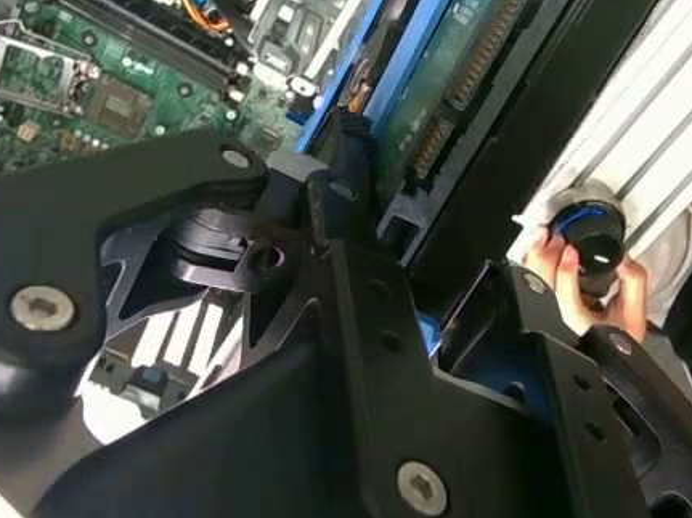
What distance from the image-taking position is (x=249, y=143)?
1.616 feet

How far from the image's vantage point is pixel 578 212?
0.514 meters

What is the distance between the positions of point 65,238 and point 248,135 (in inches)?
16.71

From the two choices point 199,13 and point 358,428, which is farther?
point 199,13

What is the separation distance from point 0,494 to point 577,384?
0.242ft

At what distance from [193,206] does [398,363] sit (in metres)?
0.042

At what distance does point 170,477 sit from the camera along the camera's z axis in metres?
0.062

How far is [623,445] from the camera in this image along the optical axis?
0.086 meters

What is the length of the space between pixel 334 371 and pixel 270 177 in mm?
52

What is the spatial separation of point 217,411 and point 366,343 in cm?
2.0

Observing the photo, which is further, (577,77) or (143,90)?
(143,90)

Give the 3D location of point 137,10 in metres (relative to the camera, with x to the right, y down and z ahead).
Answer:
(-0.144, -0.172, 0.429)

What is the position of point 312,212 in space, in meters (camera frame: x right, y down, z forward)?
(-0.006, -0.008, 0.110)

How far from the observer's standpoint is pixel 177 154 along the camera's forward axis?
10.3 centimetres

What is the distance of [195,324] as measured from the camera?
1.786 feet

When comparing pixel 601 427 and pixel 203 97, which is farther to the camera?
pixel 203 97

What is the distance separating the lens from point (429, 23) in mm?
143

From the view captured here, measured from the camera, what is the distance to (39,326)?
66mm

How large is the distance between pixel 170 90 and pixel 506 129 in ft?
1.323

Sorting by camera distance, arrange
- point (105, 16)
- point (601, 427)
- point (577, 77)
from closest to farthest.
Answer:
point (601, 427), point (577, 77), point (105, 16)

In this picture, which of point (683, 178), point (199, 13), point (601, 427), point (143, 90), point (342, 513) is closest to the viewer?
point (342, 513)

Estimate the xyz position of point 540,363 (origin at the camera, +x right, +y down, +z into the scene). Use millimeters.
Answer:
(29, 16, 97)

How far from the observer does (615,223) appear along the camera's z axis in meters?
0.510
